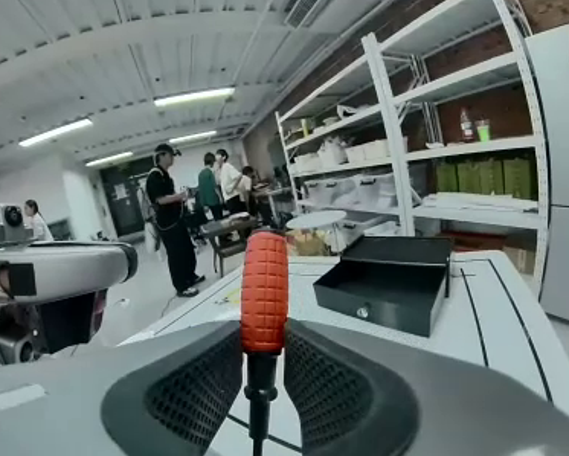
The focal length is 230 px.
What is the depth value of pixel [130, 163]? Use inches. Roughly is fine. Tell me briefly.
Measured from the camera, pixel [130, 163] is 190 in away.

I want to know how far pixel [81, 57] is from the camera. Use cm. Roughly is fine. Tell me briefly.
The distance between the lens and pixel [81, 57] is 138 cm.

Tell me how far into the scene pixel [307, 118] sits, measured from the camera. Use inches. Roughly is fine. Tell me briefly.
The depth of pixel [307, 118] is 136 in.

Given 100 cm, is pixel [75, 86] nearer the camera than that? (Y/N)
N

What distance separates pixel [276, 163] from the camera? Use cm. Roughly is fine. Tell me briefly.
The range from the camera to pixel [276, 163] is 476 cm.

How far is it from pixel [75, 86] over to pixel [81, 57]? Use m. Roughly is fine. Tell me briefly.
Going straight from pixel [75, 86] to pixel [81, 57] covers 1.02 m.

